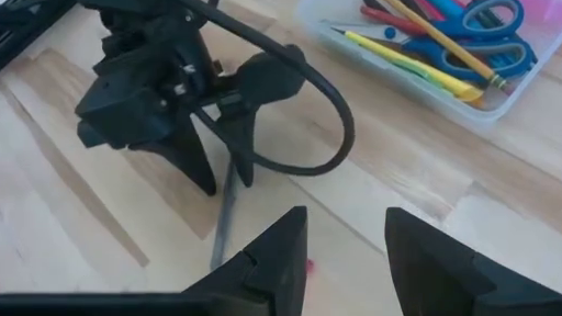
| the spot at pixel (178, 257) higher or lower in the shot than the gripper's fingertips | lower |
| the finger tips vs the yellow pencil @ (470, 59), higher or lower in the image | lower |
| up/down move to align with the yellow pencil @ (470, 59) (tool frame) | 3 cm up |
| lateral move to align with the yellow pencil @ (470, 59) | 12 cm to the right |
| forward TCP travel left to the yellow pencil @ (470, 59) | 20 cm |
